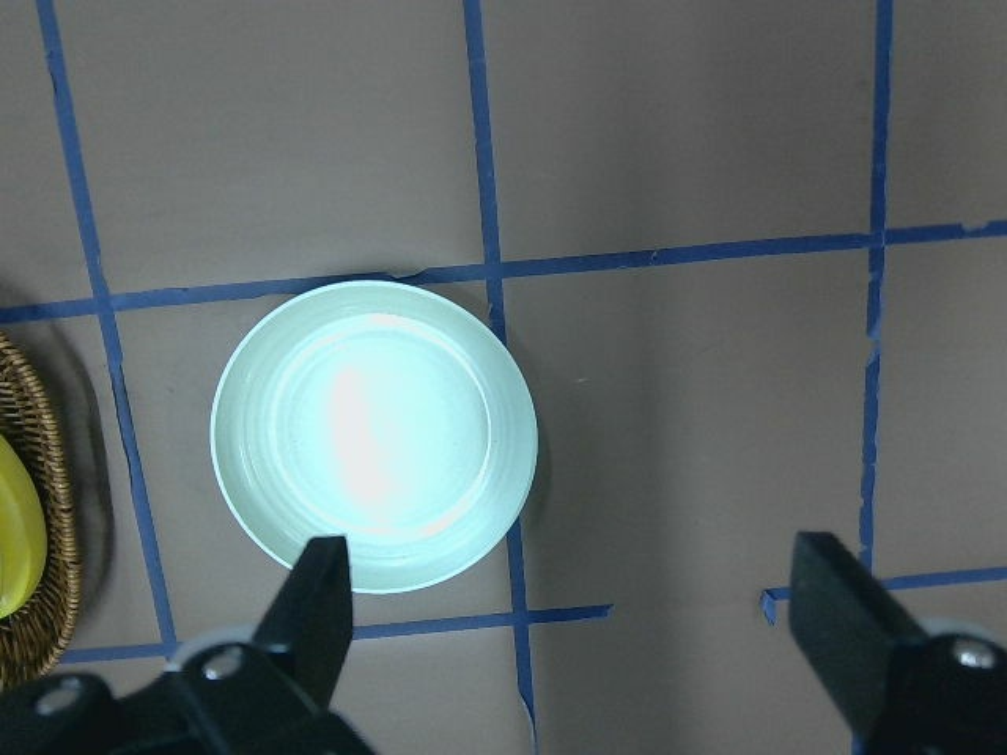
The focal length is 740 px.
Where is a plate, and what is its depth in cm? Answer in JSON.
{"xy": [376, 433], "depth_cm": 46.8}
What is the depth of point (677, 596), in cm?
50.7
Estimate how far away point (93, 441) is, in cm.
46.8
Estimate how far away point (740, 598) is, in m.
0.509
